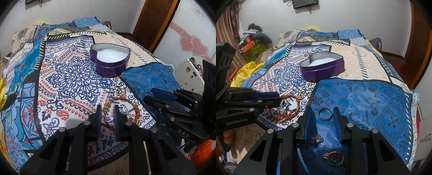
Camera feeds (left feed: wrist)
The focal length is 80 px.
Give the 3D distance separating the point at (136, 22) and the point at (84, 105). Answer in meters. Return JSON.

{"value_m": 2.293}

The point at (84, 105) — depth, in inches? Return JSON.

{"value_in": 4.5}

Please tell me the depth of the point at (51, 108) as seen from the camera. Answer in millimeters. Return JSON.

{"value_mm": 88}

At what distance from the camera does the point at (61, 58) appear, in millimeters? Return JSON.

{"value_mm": 175}

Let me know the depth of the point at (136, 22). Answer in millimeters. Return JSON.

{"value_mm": 1529}

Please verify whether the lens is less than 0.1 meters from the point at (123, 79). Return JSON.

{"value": false}

